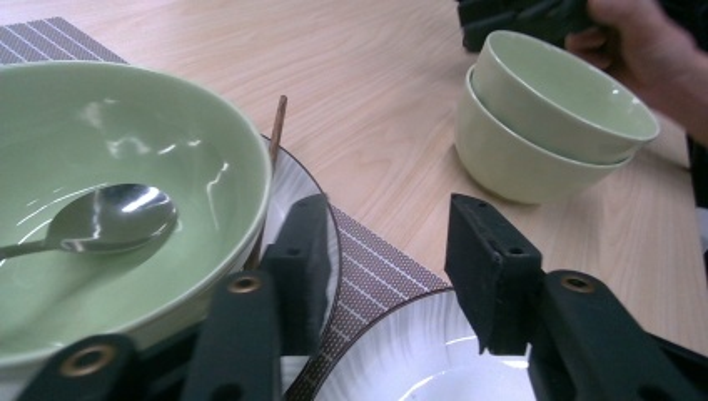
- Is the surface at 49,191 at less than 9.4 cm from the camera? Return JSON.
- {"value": false}
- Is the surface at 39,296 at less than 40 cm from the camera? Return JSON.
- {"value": true}
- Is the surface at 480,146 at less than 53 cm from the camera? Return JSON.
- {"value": true}
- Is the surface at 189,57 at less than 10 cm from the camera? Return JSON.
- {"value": false}
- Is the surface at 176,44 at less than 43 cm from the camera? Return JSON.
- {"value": true}
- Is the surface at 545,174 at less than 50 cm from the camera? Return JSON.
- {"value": true}
